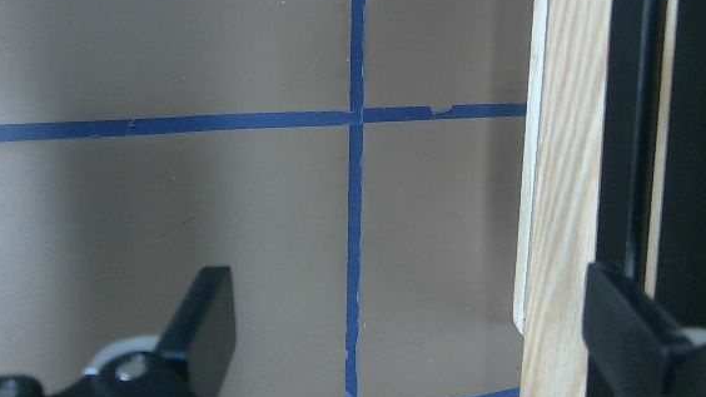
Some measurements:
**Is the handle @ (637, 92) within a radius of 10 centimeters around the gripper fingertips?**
Yep.

